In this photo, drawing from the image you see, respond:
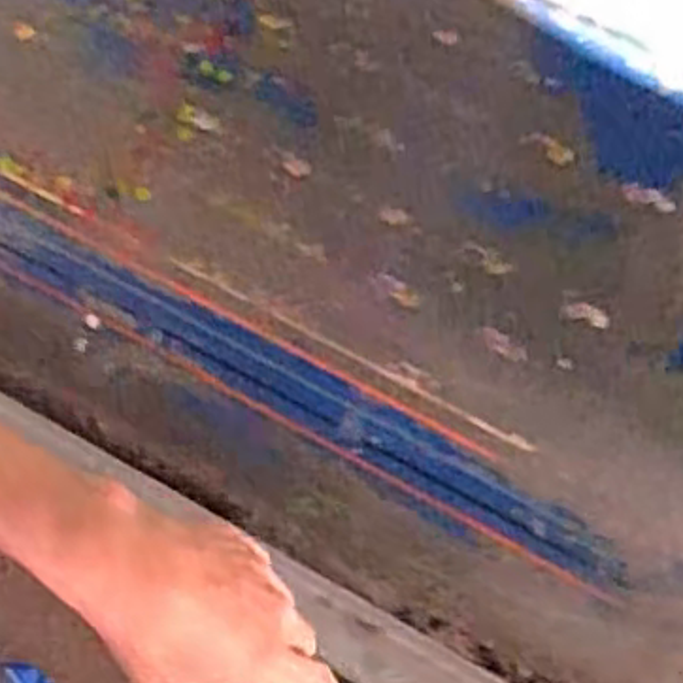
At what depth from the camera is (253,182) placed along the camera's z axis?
0.807 metres

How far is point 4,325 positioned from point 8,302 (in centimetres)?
1.7

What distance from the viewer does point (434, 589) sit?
2.270 ft

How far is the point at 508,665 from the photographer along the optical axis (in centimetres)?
69.0

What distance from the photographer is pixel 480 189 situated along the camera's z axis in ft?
2.681

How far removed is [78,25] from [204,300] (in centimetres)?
24.5

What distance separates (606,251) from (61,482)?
47.5 cm

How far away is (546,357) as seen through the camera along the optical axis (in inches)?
30.09

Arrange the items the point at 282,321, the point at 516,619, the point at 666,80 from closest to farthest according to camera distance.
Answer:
the point at 516,619 < the point at 282,321 < the point at 666,80

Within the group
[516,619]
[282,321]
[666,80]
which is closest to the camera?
[516,619]

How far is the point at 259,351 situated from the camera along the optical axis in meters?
0.747

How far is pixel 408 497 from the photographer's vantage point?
0.721 m

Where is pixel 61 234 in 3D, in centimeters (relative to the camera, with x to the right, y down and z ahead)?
(-19.8, -7.5, 77.1)

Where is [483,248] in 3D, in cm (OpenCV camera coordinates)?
(9.4, -6.1, 79.5)

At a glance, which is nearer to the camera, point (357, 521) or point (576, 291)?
point (357, 521)

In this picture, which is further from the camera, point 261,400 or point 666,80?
point 666,80

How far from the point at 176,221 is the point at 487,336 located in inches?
9.03

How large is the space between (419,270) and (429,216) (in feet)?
0.144

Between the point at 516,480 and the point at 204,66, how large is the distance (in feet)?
1.221

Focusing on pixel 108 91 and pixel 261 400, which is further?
pixel 108 91

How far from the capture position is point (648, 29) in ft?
2.918

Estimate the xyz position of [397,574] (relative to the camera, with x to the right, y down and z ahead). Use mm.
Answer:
(35, 147, 693)

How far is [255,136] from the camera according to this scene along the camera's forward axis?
82.1cm
